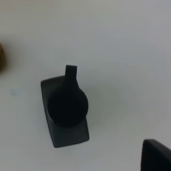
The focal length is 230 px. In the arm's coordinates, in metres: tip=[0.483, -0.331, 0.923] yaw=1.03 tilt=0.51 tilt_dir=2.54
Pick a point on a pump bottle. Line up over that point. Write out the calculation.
Pump bottle: pixel (64, 112)
Where the gripper would land: (55, 140)
Offset right in the picture ≈ 0.004 m
Offset up in the picture ≈ 0.024 m
Picture right, in the arm's axes = (cos(yaw), sin(yaw)) = (cos(1.03), sin(1.03)) = (0.515, 0.857)
Picture up, in the arm's axes = (-sin(yaw), cos(yaw)) = (-0.857, 0.515)
Move = offset right · picture right + offset up · picture up = 0.004 · (0.515, 0.857) + 0.024 · (-0.857, 0.515) = (-0.019, 0.016) m
New position = tip + move = (0.483, -0.331) + (-0.019, 0.016) = (0.464, -0.315) m
Distance to move = √((-0.019)² + 0.016²) = 0.025 m
Lined up already (within 0.02 m)? 0.025 ≥ 0.02, so no
